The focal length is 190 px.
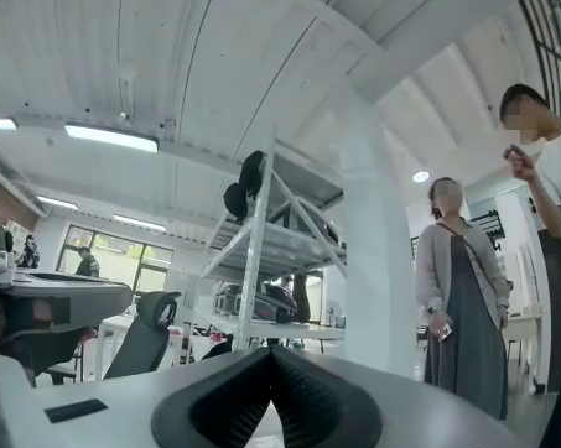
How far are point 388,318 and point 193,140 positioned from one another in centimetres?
247.1

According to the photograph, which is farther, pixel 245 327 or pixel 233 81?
pixel 233 81

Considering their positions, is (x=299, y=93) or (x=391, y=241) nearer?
(x=391, y=241)

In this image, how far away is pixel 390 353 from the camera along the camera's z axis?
0.500 meters

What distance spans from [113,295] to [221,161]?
8.057ft

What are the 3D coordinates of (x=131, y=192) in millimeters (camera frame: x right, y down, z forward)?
(-2757, -681, 2934)

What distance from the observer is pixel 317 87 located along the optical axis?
4.933 ft

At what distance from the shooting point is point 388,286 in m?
0.607

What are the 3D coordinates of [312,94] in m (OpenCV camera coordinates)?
(0.300, -1.195, 1.574)

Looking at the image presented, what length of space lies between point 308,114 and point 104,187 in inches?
146.58

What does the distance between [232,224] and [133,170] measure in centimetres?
214.8

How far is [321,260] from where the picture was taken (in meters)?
1.146

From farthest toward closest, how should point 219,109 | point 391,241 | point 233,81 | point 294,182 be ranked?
point 219,109
point 233,81
point 294,182
point 391,241

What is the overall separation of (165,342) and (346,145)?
1.315 meters

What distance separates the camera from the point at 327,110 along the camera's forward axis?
5.064 feet

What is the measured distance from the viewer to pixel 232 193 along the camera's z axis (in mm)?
1022

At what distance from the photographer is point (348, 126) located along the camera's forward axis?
44.37 inches

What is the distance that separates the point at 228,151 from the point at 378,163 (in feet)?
6.149

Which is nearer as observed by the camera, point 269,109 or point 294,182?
point 294,182

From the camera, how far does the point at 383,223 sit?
2.371ft

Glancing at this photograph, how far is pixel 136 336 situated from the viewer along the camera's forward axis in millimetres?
587

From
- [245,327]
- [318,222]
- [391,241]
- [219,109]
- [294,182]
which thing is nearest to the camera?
[245,327]

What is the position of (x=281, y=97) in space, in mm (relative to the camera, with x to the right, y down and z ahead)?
(21, -1192, 1617)
